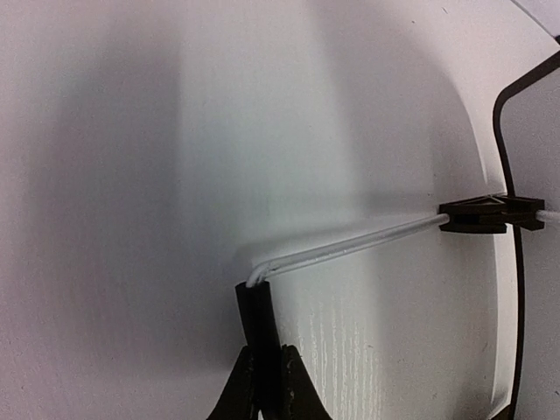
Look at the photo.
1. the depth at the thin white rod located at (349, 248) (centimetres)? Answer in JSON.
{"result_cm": 11.2}
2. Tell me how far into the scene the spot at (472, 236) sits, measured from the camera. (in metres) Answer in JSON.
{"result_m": 0.137}
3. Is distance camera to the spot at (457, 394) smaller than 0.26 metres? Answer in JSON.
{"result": true}
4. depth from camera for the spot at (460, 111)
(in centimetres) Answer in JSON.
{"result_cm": 14.6}
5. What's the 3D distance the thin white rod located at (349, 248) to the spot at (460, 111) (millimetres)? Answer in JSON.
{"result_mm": 114}
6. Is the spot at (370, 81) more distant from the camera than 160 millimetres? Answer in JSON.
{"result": false}
